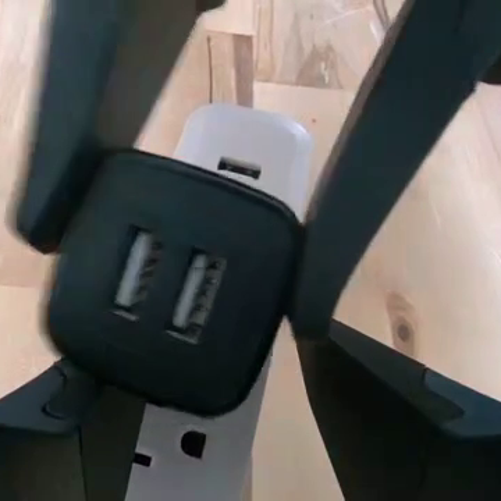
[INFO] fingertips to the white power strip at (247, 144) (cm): 6.0
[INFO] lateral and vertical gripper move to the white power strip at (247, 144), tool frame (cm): right by 0.8 and up by 4.0
